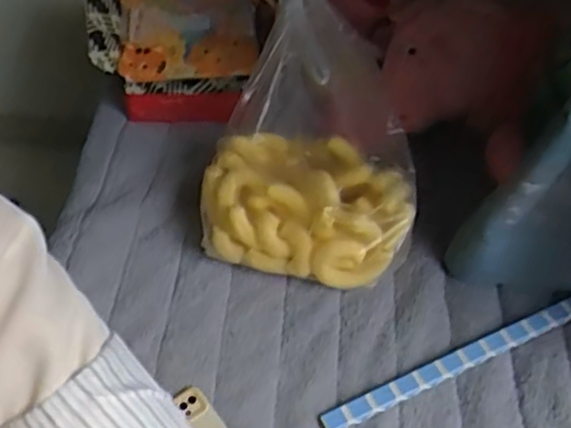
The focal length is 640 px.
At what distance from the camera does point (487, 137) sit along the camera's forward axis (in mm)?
943

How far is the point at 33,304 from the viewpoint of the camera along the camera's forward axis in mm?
305

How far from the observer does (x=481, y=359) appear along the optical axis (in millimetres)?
814

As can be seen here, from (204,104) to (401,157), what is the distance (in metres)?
0.35

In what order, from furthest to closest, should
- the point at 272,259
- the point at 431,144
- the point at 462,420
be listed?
the point at 431,144
the point at 272,259
the point at 462,420

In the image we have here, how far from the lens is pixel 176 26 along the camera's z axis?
1.11 meters

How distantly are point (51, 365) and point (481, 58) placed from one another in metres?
0.83

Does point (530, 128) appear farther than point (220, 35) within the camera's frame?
No

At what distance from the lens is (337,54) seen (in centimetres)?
88.9

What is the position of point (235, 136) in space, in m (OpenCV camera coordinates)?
(-0.070, -0.107, 0.889)

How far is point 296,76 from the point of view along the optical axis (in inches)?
35.20

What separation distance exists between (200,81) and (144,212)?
0.761ft

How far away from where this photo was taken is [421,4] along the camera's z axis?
989mm

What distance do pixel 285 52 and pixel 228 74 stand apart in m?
0.17

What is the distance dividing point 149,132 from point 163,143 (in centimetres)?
3.2

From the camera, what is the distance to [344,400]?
779mm

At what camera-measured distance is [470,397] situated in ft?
2.58

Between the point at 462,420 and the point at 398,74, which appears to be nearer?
the point at 462,420

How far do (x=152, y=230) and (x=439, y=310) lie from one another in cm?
41.8

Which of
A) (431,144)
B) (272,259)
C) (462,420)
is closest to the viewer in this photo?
(462,420)

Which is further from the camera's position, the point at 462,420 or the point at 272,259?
the point at 272,259

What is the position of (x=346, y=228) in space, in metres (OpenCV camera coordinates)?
(0.078, 0.018, 0.828)

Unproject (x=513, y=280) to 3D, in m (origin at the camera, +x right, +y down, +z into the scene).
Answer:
(0.304, 0.088, 0.874)
